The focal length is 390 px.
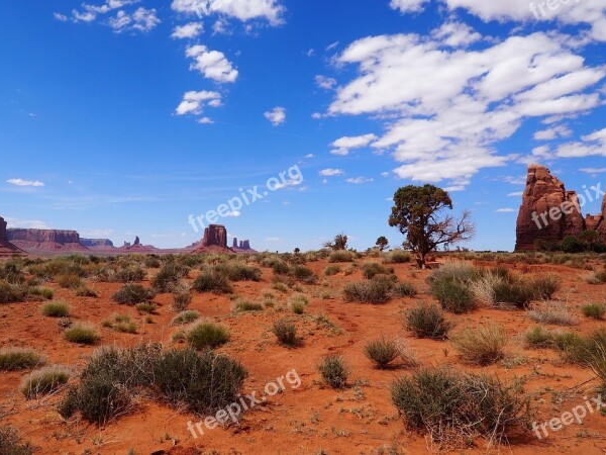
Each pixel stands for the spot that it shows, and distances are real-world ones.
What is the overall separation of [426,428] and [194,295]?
47.2 ft

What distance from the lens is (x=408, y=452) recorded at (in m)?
4.53

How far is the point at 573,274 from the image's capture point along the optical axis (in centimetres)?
2273

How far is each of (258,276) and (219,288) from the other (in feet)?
16.4

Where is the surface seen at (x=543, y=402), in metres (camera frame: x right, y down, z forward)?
(3.22, 2.37, 5.57)

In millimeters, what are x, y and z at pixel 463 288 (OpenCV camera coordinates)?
(5179, 2009, 13280)

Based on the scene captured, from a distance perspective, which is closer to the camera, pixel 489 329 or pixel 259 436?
pixel 259 436

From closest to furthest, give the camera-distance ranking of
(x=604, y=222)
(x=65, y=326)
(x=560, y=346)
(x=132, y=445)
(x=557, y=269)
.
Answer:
(x=132, y=445)
(x=560, y=346)
(x=65, y=326)
(x=557, y=269)
(x=604, y=222)

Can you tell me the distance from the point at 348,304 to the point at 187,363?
10.2m

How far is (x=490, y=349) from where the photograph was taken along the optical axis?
24.3 ft

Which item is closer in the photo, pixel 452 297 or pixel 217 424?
pixel 217 424

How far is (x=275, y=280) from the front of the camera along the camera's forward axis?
885 inches

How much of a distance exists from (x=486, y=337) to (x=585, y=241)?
63668mm

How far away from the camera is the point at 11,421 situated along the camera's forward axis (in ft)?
18.0

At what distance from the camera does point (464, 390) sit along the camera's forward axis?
495 centimetres

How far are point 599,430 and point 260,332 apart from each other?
24.9 feet

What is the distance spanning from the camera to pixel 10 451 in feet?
14.0

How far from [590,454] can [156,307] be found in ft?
46.3

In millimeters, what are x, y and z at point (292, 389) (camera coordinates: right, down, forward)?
(-210, 2876, 6928)

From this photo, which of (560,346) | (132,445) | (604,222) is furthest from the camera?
(604,222)

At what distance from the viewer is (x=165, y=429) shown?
205 inches

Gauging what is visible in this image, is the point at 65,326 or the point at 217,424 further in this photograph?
the point at 65,326

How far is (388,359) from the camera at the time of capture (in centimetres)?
769
